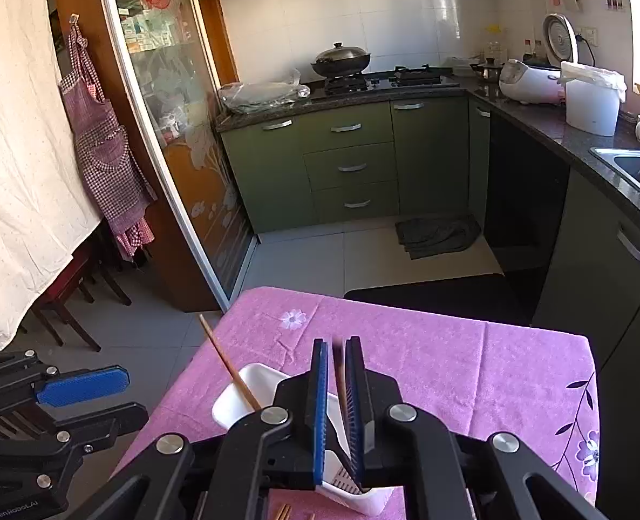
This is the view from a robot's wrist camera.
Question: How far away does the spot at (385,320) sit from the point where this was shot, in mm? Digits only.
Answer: 482

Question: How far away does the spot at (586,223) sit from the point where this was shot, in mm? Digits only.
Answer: 650

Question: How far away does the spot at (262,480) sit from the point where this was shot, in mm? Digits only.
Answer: 62

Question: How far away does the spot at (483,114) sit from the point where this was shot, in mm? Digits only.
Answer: 1235

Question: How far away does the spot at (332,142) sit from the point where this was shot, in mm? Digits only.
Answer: 1602

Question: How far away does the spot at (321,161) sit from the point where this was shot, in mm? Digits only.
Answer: 1678

